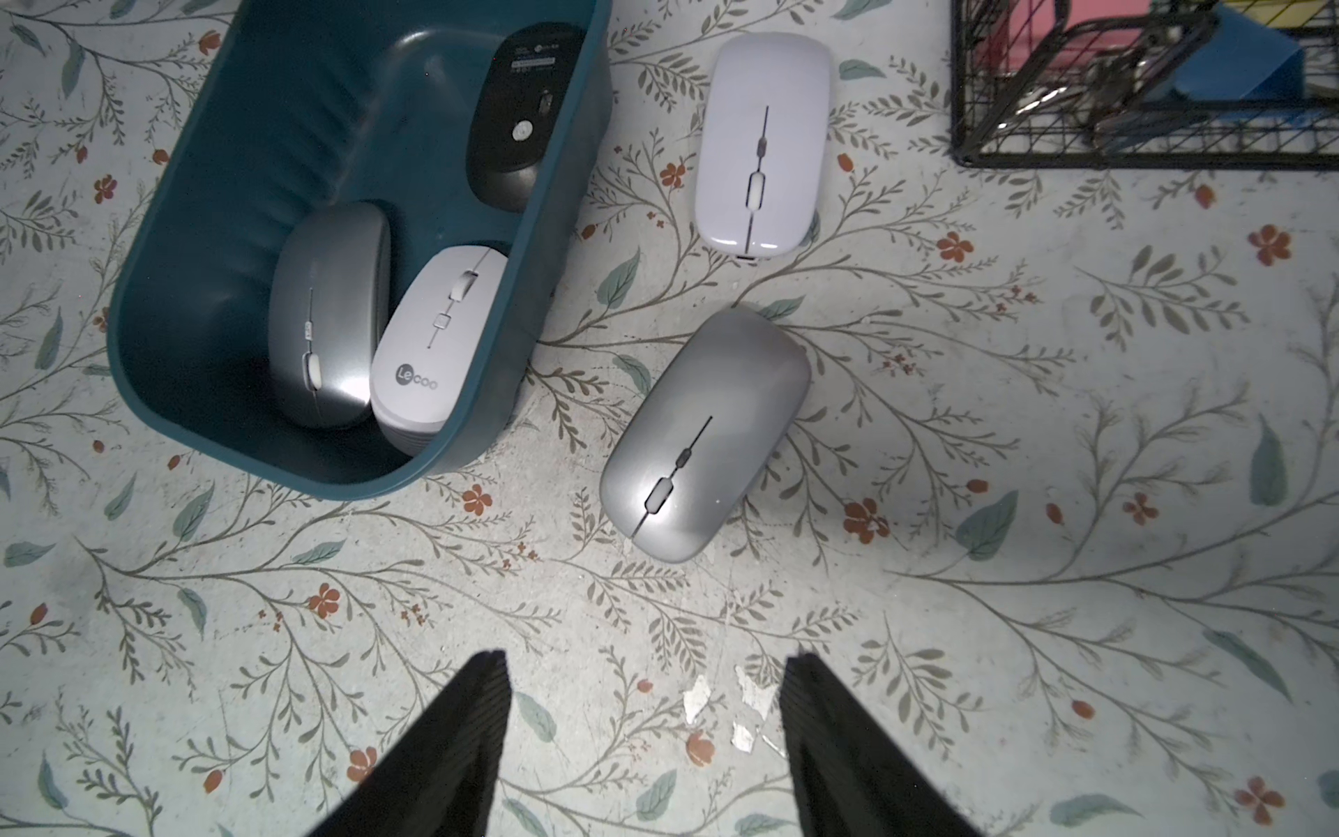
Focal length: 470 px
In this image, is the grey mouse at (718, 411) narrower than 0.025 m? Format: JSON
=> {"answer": false}
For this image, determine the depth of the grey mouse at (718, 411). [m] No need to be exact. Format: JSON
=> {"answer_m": 0.20}
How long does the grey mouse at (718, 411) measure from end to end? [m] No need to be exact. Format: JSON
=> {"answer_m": 0.11}
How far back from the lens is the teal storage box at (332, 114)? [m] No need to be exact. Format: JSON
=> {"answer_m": 0.25}
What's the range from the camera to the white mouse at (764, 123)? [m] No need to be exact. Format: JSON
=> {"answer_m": 0.21}
